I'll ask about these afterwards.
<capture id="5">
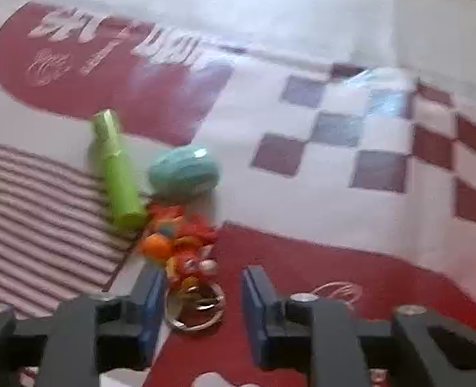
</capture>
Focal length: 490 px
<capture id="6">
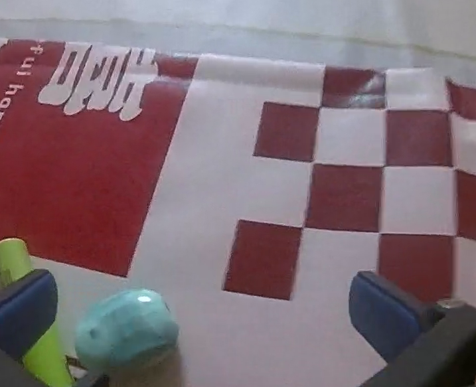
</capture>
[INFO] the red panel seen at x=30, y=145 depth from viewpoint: 0.231 m
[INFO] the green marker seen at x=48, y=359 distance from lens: 0.166 m
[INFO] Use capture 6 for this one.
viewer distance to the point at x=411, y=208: 0.200 m
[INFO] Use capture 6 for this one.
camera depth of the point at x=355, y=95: 0.237 m
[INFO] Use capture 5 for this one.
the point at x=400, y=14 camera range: 0.432 m
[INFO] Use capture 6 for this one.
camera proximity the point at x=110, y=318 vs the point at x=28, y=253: the point at x=110, y=318
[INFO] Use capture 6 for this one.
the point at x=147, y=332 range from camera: 0.167 m
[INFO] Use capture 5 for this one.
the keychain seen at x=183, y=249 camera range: 0.237 m
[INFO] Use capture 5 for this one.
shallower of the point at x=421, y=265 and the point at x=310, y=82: the point at x=421, y=265
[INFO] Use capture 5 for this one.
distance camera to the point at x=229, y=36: 0.381 m
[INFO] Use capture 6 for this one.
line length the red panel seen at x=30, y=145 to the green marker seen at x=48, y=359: 0.113 m
